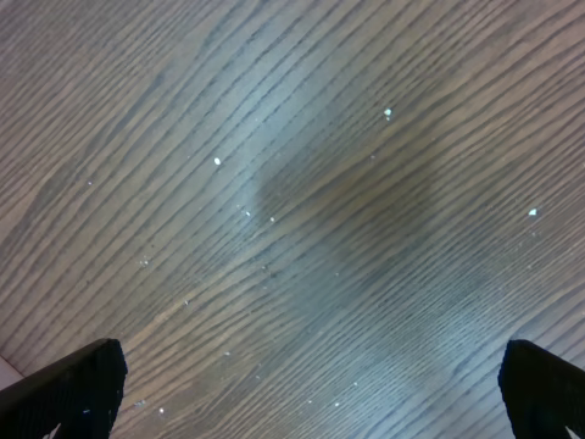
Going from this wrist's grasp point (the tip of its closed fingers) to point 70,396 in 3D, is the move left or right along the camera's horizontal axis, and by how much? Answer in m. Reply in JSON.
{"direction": "left", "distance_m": 0.046}

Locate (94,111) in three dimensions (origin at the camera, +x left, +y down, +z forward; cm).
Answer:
(13.0, -7.1, 26.3)

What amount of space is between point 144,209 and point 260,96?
10.9 cm

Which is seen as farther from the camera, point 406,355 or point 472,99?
point 406,355

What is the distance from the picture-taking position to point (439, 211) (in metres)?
0.262

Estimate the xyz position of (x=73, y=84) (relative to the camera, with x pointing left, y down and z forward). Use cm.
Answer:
(14.2, -8.8, 26.1)

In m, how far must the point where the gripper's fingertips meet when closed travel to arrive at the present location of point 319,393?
0.219

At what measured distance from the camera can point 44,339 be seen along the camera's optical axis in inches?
11.67

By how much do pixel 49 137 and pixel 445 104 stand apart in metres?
0.262

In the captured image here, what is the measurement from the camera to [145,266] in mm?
281

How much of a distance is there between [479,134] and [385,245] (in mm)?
94

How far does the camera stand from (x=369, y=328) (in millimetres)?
280

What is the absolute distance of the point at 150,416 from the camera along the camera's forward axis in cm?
30.4

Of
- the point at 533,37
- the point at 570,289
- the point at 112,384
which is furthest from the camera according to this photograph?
the point at 570,289

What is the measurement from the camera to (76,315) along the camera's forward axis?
291 mm

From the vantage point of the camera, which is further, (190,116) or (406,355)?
(406,355)

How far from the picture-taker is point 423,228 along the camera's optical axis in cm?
26.5

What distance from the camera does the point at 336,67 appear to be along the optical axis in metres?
0.249

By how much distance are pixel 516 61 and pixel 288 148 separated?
154 mm

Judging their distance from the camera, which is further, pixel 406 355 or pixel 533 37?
pixel 406 355

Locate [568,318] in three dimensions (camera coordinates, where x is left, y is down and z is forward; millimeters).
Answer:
(-195, 70, 270)

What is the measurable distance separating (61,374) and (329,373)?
0.787 feet

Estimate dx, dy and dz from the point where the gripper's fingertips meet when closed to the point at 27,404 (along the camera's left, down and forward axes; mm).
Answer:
(47, -4, -28)

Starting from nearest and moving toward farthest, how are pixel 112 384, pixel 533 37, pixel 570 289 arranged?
pixel 112 384 < pixel 533 37 < pixel 570 289

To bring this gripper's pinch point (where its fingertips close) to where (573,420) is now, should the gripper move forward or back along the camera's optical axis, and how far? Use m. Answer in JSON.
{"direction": "back", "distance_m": 0.027}

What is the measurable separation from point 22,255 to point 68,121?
102 mm

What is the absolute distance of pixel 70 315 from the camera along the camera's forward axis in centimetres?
29.2
